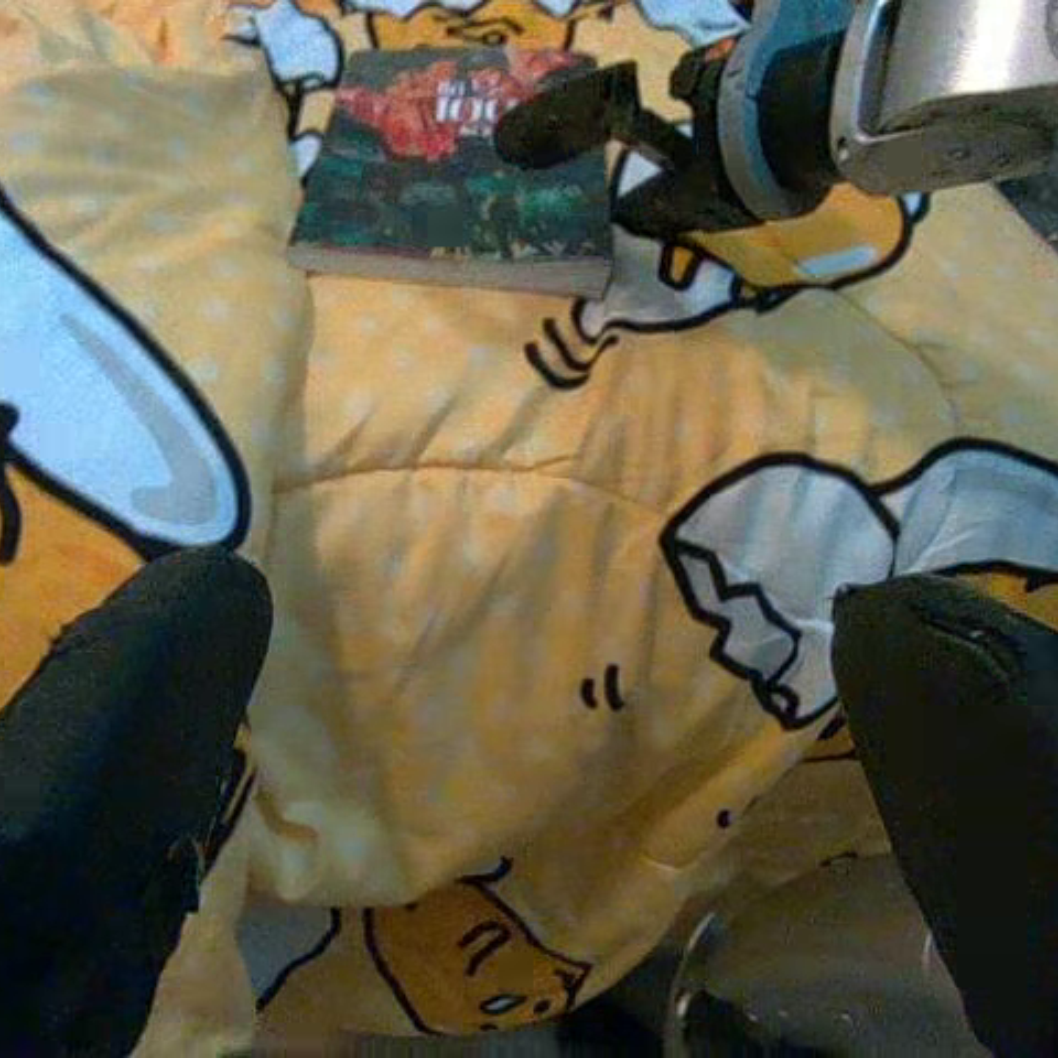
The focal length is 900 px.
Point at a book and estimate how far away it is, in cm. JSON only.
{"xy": [415, 199], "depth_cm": 41.8}
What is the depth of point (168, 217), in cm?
34.6
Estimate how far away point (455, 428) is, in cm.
35.4
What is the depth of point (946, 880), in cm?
7.8
